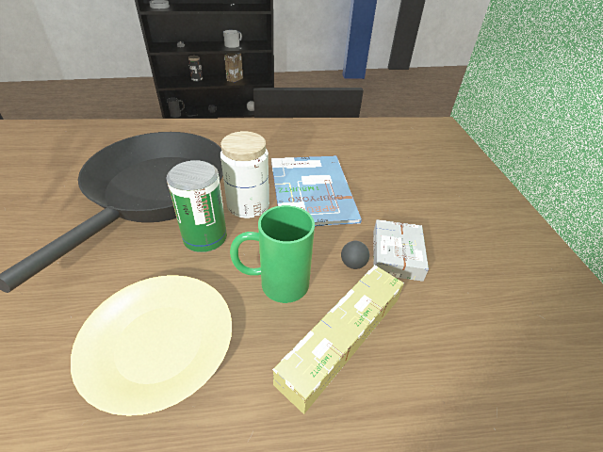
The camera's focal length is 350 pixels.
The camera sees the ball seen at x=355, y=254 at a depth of 19.1 in.
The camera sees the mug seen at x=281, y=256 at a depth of 15.9 in.
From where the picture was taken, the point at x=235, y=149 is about 19.8 in away.
